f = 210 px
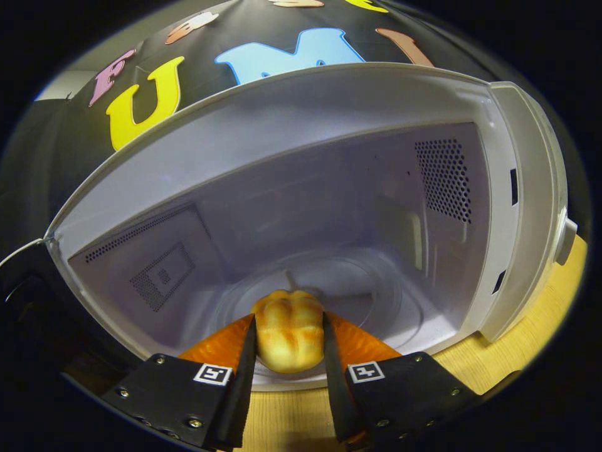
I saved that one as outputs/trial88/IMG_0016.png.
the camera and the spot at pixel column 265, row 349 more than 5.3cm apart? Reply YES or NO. YES
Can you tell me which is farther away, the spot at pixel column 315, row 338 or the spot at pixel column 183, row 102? spot at pixel column 183, row 102
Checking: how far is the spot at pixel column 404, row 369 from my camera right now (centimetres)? 5.3
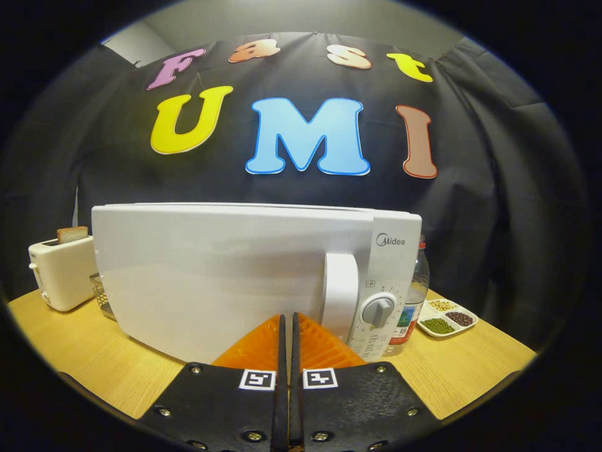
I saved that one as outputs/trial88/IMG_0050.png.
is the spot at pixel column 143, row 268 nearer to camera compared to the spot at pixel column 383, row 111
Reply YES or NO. YES
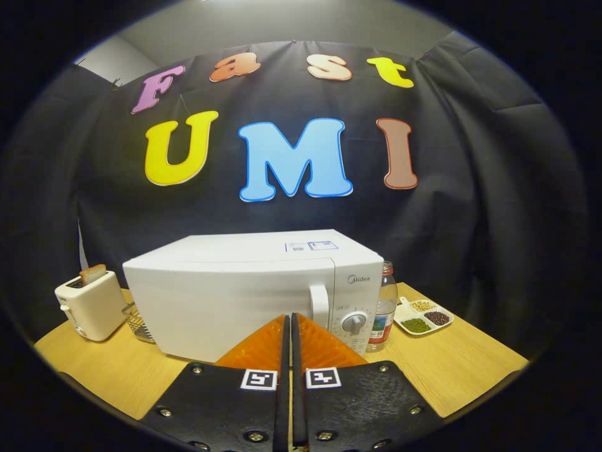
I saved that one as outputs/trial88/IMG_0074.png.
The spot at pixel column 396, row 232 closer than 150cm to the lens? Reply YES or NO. YES
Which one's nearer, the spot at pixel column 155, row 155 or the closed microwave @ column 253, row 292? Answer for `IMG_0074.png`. closed microwave @ column 253, row 292
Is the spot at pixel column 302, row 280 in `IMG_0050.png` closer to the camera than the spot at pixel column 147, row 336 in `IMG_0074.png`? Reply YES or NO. YES
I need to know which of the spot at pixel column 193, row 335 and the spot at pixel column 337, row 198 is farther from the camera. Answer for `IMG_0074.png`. spot at pixel column 337, row 198
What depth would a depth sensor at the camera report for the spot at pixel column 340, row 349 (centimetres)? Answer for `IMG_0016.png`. 8.4
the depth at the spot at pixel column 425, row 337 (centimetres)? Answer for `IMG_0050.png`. 27.1
